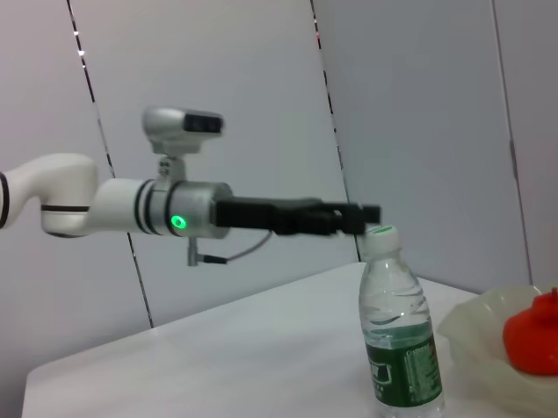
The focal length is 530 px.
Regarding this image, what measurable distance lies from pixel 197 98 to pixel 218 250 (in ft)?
0.88

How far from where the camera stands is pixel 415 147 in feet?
2.61

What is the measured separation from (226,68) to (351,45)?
8.56 inches

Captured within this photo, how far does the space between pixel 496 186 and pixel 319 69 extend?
0.44m

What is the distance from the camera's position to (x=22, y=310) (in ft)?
2.78

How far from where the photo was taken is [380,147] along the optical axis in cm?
87.9

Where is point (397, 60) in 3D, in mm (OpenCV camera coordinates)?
(175, -219, 786)

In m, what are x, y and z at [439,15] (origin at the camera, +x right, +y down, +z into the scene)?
(0.207, -0.249, 0.689)

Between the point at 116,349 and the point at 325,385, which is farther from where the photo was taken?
the point at 116,349

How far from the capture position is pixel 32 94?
82.8 centimetres

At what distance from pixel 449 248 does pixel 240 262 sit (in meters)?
0.37

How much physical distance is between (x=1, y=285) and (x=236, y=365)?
41.3cm

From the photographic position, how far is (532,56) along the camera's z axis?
1.890 ft

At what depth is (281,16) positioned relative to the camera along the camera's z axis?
952 mm

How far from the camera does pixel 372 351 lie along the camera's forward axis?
0.46m

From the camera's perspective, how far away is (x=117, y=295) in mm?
895

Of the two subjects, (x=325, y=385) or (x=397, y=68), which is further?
(x=397, y=68)

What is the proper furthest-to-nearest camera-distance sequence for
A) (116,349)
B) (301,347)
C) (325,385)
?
(116,349) > (301,347) > (325,385)

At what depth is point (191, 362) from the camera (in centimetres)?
72.4

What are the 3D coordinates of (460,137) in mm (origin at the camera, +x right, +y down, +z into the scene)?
(239, -95, 704)

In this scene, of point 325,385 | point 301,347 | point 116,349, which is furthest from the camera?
point 116,349

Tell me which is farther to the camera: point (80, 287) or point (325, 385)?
point (80, 287)

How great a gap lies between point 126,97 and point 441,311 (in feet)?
1.92
